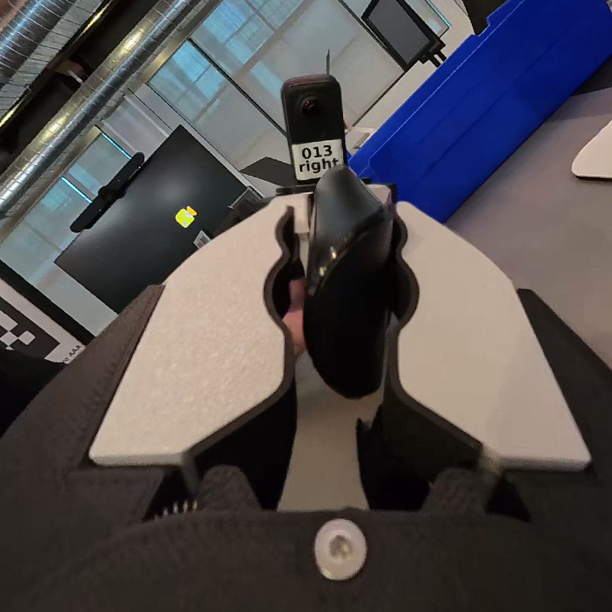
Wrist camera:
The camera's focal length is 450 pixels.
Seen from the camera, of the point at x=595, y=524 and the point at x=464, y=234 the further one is the point at x=464, y=234.
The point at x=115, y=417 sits 0.073 m from the camera.
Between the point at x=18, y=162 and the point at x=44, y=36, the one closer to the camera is the point at x=44, y=36.
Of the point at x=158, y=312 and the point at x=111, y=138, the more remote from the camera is the point at x=111, y=138.
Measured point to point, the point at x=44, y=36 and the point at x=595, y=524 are 3.912 m apart.
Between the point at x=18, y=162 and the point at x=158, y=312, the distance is 5.300 m.
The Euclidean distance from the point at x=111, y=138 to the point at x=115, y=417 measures 5.662 m.
